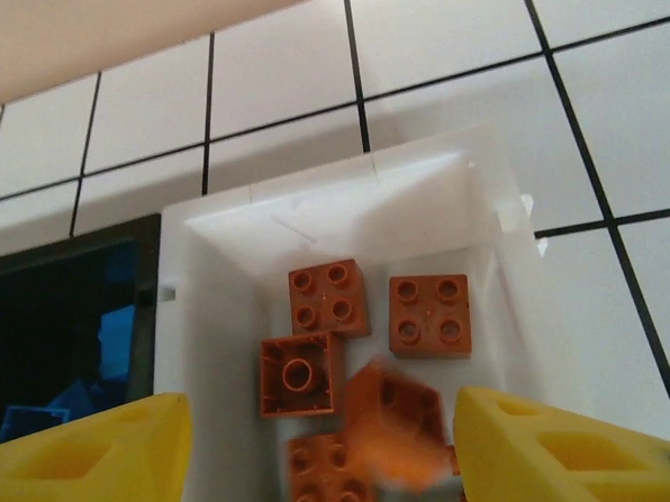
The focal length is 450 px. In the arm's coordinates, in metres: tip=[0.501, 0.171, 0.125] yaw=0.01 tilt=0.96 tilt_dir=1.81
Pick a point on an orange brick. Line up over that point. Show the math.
Orange brick: at (331, 482)
Where the gripper would land: (383, 435)
Error right in the picture ≈ -0.023 m
Error up in the picture ≈ -0.015 m
Picture right, in the arm's axes = (cos(yaw), sin(yaw)) = (cos(0.01), sin(0.01)) = (1.000, 0.010)
Picture up, in the arm's axes = (-sin(yaw), cos(yaw)) = (-0.010, 1.000)
Move = error right · picture right + error up · picture up = -0.023 · (1.000, 0.010) + (-0.015) · (-0.010, 1.000) = (-0.023, -0.015) m
Goal = tip + move = (0.501, 0.171) + (-0.023, -0.015) = (0.478, 0.156) m
Distance to move = √((-0.023)² + (-0.015)²) = 0.027 m
Already lined up (within 0.02 m)? 0.027 ≥ 0.02, so no
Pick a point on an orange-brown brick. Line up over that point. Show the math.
Orange-brown brick: at (428, 304)
Where the gripper would land: (383, 435)
Error right in the picture ≈ 0.020 m
Error up in the picture ≈ 0.049 m
Picture right, in the arm's axes = (cos(yaw), sin(yaw)) = (cos(0.01), sin(0.01)) = (1.000, 0.010)
Picture up, in the arm's axes = (-sin(yaw), cos(yaw)) = (-0.010, 1.000)
Move = error right · picture right + error up · picture up = 0.020 · (1.000, 0.010) + 0.049 · (-0.010, 1.000) = (0.020, 0.049) m
Goal = tip + move = (0.501, 0.171) + (0.020, 0.049) = (0.521, 0.220) m
Distance to move = √(0.020² + 0.049²) = 0.053 m
Already lined up (within 0.02 m)? 0.053 ≥ 0.02, so no
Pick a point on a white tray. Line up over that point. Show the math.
White tray: at (428, 206)
Where the gripper would land: (383, 435)
Error right in the picture ≈ 0.028 m
Error up in the picture ≈ 0.074 m
Picture right, in the arm's axes = (cos(yaw), sin(yaw)) = (cos(0.01), sin(0.01)) = (1.000, 0.010)
Picture up, in the arm's axes = (-sin(yaw), cos(yaw)) = (-0.010, 1.000)
Move = error right · picture right + error up · picture up = 0.028 · (1.000, 0.010) + 0.074 · (-0.010, 1.000) = (0.027, 0.074) m
Goal = tip + move = (0.501, 0.171) + (0.027, 0.074) = (0.528, 0.245) m
Distance to move = √(0.027² + 0.074²) = 0.079 m
Already lined up (within 0.02 m)? 0.079 ≥ 0.02, so no
